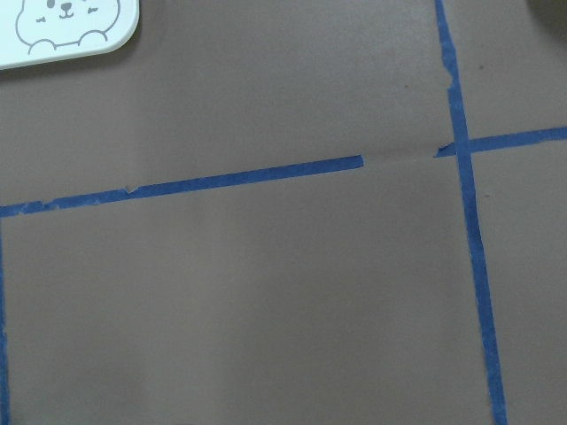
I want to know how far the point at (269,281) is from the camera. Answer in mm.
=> 319 millimetres
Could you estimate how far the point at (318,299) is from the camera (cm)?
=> 31.2 centimetres
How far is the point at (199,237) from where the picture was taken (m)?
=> 0.331 metres
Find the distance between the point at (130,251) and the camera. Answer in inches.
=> 13.4 inches
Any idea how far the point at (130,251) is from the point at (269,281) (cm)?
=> 12.0 centimetres
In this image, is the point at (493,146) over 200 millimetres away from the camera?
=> Yes
